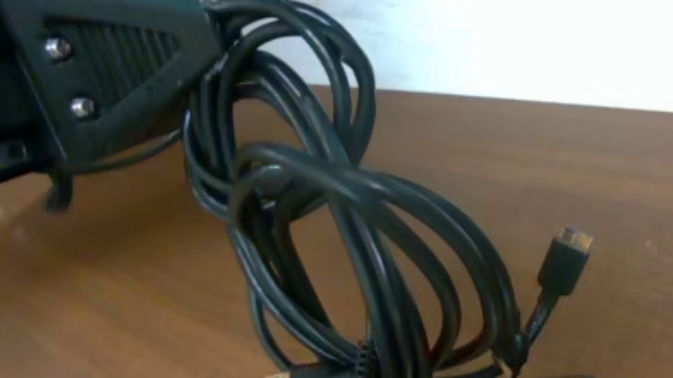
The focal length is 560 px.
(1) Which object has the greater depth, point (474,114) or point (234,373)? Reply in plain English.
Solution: Between point (474,114) and point (234,373), the more distant from the lens is point (474,114).
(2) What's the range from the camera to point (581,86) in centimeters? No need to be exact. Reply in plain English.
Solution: The distance between the lens and point (581,86) is 62 centimeters.
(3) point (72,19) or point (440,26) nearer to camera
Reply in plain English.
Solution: Of point (72,19) and point (440,26), the camera is closer to point (72,19).
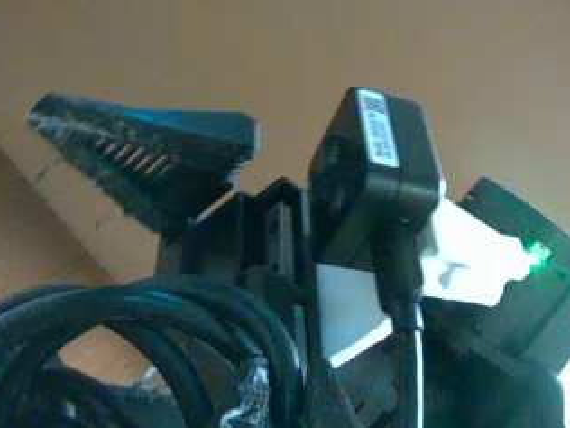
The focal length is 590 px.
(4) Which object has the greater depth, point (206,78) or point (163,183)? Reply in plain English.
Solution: Between point (206,78) and point (163,183), the more distant from the lens is point (206,78).
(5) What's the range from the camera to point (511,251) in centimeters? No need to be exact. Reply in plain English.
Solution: The distance between the lens and point (511,251) is 17 centimeters.
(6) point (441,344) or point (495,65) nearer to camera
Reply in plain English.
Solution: Of point (441,344) and point (495,65), the camera is closer to point (441,344).
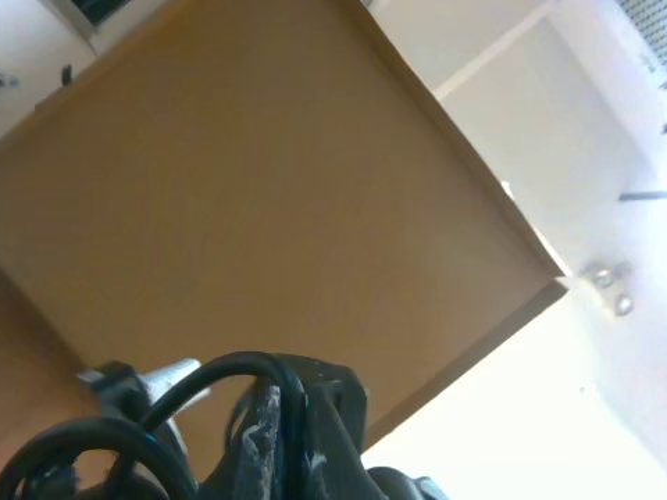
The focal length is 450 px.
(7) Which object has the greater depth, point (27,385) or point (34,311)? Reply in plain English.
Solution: Between point (27,385) and point (34,311), the more distant from the lens is point (34,311).
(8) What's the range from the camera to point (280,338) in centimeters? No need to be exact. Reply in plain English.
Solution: The distance between the lens and point (280,338) is 83 centimeters.
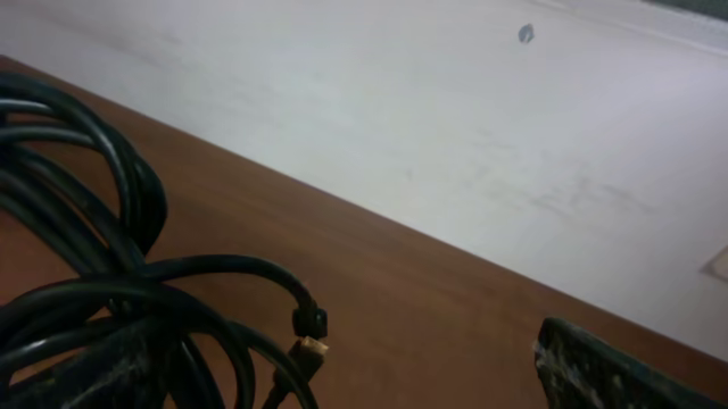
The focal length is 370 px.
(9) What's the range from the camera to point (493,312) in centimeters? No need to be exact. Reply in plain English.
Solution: The distance between the lens and point (493,312) is 53 centimeters.
